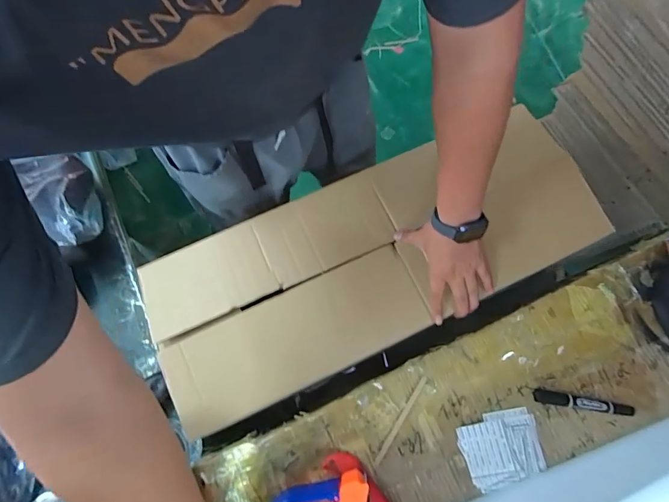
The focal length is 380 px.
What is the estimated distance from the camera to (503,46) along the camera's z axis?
349 mm

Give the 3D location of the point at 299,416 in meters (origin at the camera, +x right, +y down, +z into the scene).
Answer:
(-0.054, 0.261, 0.605)

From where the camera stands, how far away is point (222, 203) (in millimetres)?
769

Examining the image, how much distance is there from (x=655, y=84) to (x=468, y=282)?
0.598 m

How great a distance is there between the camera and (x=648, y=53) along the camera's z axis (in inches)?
29.57

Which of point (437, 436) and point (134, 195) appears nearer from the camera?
point (437, 436)

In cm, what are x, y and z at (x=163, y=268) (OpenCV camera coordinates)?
(-30.0, 3.1, 67.6)

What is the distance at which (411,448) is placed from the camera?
58.8cm

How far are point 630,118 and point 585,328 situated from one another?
54.9 cm

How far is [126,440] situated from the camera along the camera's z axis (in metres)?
0.324

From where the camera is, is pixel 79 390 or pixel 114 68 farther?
pixel 79 390

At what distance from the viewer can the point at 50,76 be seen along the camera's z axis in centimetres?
23.1

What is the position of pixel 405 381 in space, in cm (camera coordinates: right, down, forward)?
(11.1, 20.5, 60.3)

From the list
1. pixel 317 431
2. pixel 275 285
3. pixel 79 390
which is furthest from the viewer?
pixel 275 285

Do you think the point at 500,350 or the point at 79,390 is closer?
the point at 79,390

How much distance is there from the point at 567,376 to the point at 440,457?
9.33 inches

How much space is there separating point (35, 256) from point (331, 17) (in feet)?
0.916

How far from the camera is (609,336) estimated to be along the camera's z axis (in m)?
0.619

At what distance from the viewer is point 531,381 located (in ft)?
1.985

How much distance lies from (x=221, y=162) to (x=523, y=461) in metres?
0.651

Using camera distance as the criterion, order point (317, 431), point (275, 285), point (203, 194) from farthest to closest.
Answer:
point (203, 194) > point (275, 285) > point (317, 431)

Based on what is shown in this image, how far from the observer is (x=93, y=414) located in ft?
0.997

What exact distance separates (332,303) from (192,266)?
0.839ft
